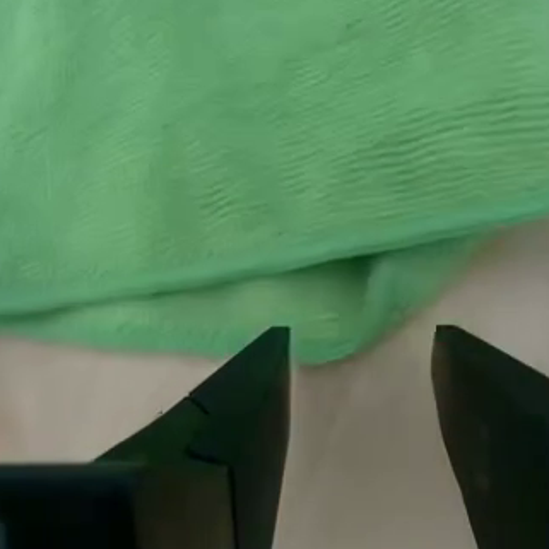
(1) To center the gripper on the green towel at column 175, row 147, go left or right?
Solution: Left.
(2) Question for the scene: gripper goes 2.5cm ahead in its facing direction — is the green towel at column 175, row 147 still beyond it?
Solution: Yes.
